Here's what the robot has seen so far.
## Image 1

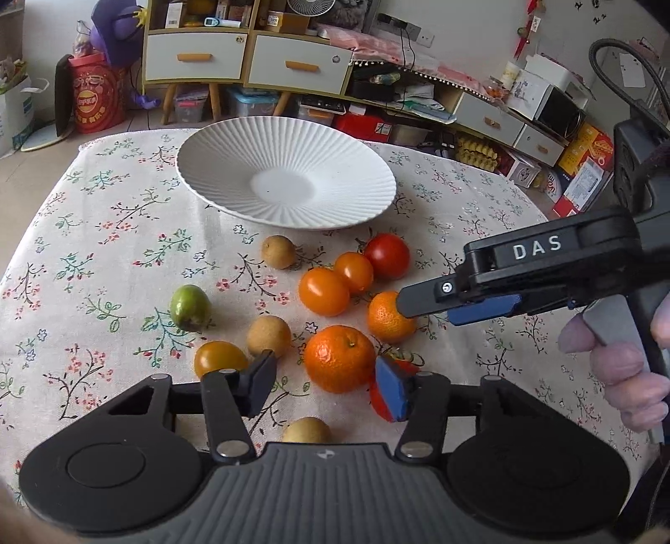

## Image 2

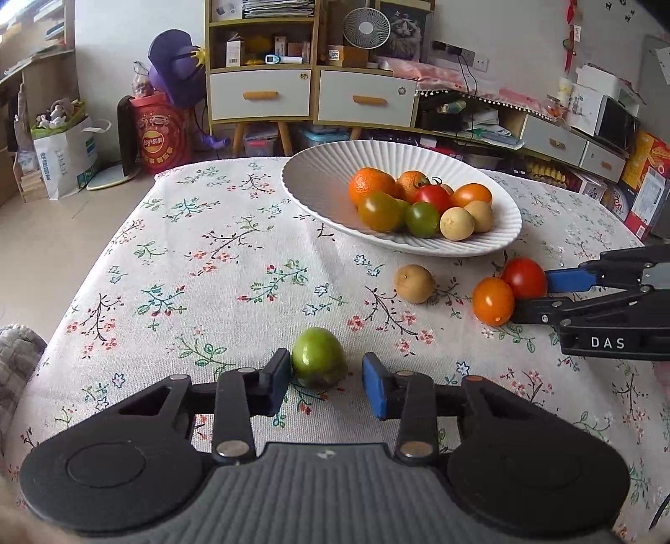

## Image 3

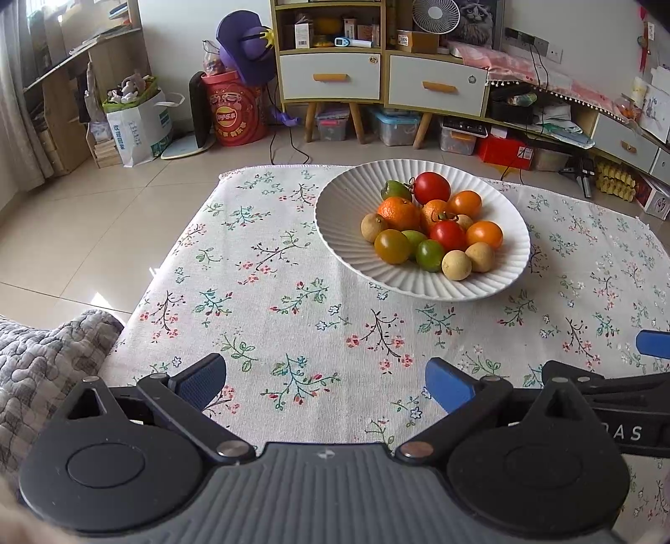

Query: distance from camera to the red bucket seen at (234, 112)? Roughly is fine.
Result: 110 centimetres or so.
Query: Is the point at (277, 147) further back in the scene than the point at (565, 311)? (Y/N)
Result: Y
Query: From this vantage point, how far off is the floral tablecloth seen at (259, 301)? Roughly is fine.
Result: Approximately 27 centimetres.
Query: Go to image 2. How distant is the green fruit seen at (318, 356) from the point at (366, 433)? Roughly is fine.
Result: About 4 centimetres.
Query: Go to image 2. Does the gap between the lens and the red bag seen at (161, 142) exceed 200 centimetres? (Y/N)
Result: N
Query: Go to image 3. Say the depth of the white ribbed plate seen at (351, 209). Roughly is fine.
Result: It's 30 centimetres away.
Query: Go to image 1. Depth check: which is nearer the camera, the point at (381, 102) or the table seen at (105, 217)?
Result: the table seen at (105, 217)
